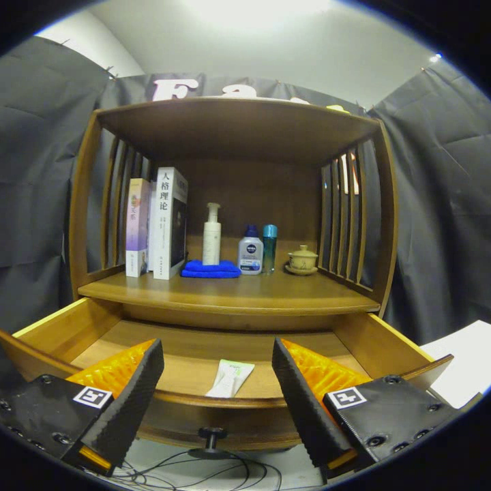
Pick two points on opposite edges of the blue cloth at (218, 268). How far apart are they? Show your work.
Actual size ≈ 12.5 cm
Endpoints: (183, 268), (239, 269)
Apparent size = √((239 − 183)² + (269 − 268)²) = 56 px
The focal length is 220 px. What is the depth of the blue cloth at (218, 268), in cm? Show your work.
Depth = focal length × actual size / apparent size = 220 × 12.5 / 56 = 49.1 cm
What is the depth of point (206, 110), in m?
0.33
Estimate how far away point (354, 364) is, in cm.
29.2
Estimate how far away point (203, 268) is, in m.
0.50
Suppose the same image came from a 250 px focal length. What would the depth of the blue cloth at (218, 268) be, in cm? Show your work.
Depth = focal length × actual size / apparent size = 250 × 12.5 / 56 = 55.8 cm
